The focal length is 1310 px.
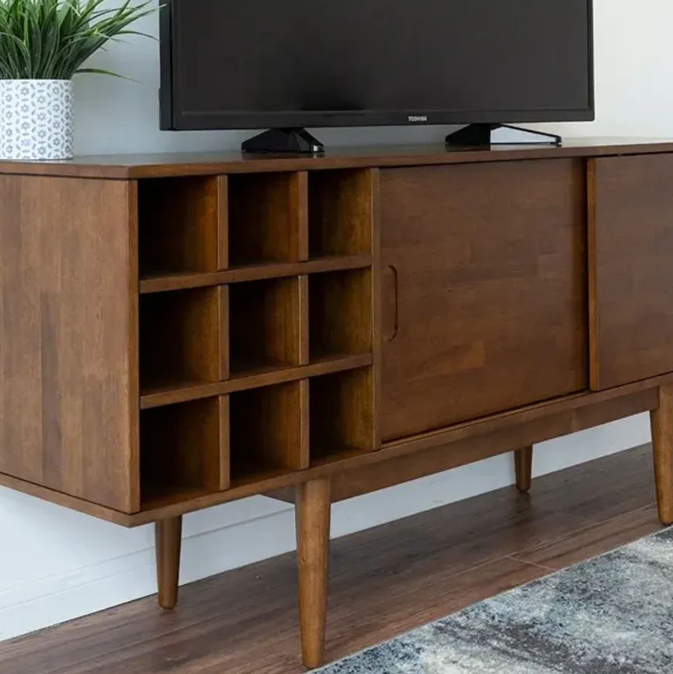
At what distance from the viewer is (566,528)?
8.75ft

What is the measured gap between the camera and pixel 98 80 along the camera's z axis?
218 cm

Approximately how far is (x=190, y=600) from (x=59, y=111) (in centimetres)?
88

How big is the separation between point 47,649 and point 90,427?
51cm

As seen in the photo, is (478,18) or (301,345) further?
(478,18)

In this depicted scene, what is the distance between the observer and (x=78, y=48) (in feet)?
6.45

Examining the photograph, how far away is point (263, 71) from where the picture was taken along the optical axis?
2.08 m

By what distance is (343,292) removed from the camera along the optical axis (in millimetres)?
2017

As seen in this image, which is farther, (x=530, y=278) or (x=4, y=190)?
(x=530, y=278)

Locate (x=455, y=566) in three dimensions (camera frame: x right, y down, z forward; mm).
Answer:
(222, 430, 2446)

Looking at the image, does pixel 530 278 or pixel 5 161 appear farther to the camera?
pixel 530 278

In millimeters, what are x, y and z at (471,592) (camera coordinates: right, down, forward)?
(237, 450, 2303)

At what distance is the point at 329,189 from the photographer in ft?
6.56

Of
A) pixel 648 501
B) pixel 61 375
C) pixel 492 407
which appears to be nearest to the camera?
pixel 61 375

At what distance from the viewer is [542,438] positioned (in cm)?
239

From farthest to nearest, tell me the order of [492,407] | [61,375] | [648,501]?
1. [648,501]
2. [492,407]
3. [61,375]

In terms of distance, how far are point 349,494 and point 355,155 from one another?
0.52 metres

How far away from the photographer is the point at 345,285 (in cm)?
201

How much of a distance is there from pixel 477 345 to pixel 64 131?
74 centimetres

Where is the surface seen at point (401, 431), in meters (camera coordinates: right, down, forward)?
(0.10, 0.15, 2.06)

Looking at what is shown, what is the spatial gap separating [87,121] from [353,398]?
639mm

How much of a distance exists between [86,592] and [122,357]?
69cm

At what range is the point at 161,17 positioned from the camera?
6.41 ft
